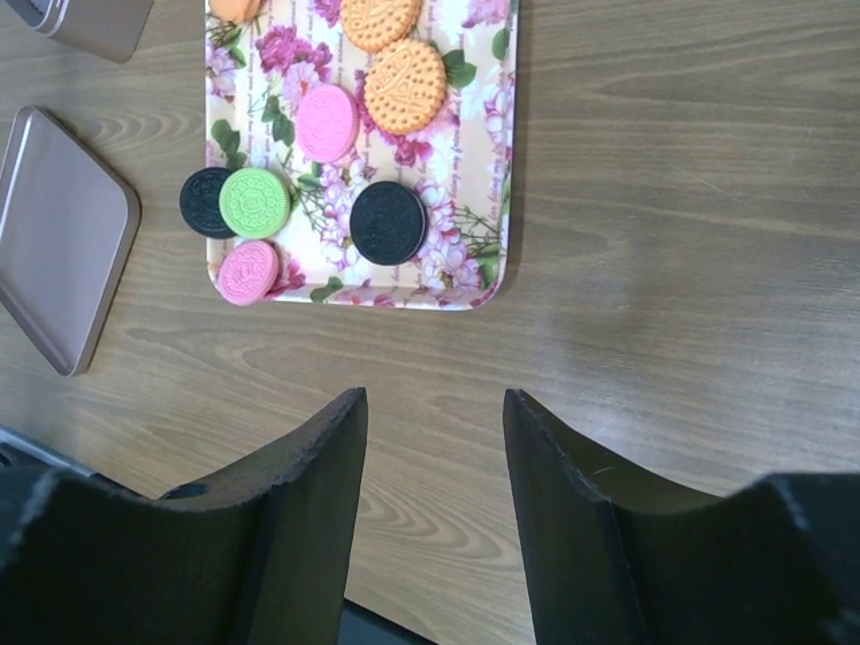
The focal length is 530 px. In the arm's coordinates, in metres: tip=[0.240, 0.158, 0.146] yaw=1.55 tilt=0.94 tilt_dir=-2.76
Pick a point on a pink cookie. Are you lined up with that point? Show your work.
Pink cookie: pixel (327, 120)
Where the gripper would land if lowered vertically: (560, 346)
Error right in the picture ≈ -0.135 m
Error up in the picture ≈ 0.130 m
Picture right, in the arm's axes = (cos(yaw), sin(yaw)) = (cos(1.55), sin(1.55)) = (0.021, 1.000)
Picture up, in the arm's axes = (-sin(yaw), cos(yaw)) = (-1.000, 0.021)
Move = error right × picture right + error up × picture up = -0.135 × (0.021, 1.000) + 0.130 × (-1.000, 0.021) = (-0.133, -0.132) m
Target = tip + move = (0.240, 0.158) + (-0.133, -0.132) = (0.107, 0.026) m
Length of the move = √((-0.133)² + (-0.132)²) = 0.187 m
Lined up (within 0.02 m)? 0.187 ≥ 0.02, so no
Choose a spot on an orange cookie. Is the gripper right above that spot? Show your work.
Orange cookie: pixel (407, 81)
Where the gripper would land if lowered vertically: (560, 346)
Error right in the picture ≈ -0.077 m
Error up in the picture ≈ 0.139 m
Picture right, in the arm's axes = (cos(yaw), sin(yaw)) = (cos(1.55), sin(1.55)) = (0.021, 1.000)
Picture up, in the arm's axes = (-sin(yaw), cos(yaw)) = (-1.000, 0.021)
Move = error right × picture right + error up × picture up = -0.077 × (0.021, 1.000) + 0.139 × (-1.000, 0.021) = (-0.141, -0.074) m
Target = tip + move = (0.240, 0.158) + (-0.141, -0.074) = (0.099, 0.084) m
Length of the move = √((-0.141)² + (-0.074)²) = 0.159 m
Lined up (within 0.02 m)? 0.159 ≥ 0.02, so no
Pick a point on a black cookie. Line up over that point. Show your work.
Black cookie: pixel (390, 215)
Where the gripper would land if lowered vertically: (560, 346)
Error right in the picture ≈ -0.089 m
Error up in the picture ≈ 0.070 m
Picture right, in the arm's axes = (cos(yaw), sin(yaw)) = (cos(1.55), sin(1.55)) = (0.021, 1.000)
Picture up, in the arm's axes = (-sin(yaw), cos(yaw)) = (-1.000, 0.021)
Move = error right × picture right + error up × picture up = -0.089 × (0.021, 1.000) + 0.070 × (-1.000, 0.021) = (-0.072, -0.088) m
Target = tip + move = (0.240, 0.158) + (-0.072, -0.088) = (0.168, 0.070) m
Length of the move = √((-0.072)² + (-0.088)²) = 0.114 m
Lined up already (within 0.02 m)? 0.114 ≥ 0.02, so no
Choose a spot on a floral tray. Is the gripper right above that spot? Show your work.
Floral tray: pixel (266, 61)
Where the gripper would land if lowered vertically: (560, 346)
Error right in the picture ≈ -0.189 m
Error up in the picture ≈ 0.178 m
Picture right, in the arm's axes = (cos(yaw), sin(yaw)) = (cos(1.55), sin(1.55)) = (0.021, 1.000)
Picture up, in the arm's axes = (-sin(yaw), cos(yaw)) = (-1.000, 0.021)
Move = error right × picture right + error up × picture up = -0.189 × (0.021, 1.000) + 0.178 × (-1.000, 0.021) = (-0.182, -0.185) m
Target = tip + move = (0.240, 0.158) + (-0.182, -0.185) = (0.058, -0.027) m
Length of the move = √((-0.182)² + (-0.185)²) = 0.260 m
Lined up (within 0.02 m)? 0.260 ≥ 0.02, so no
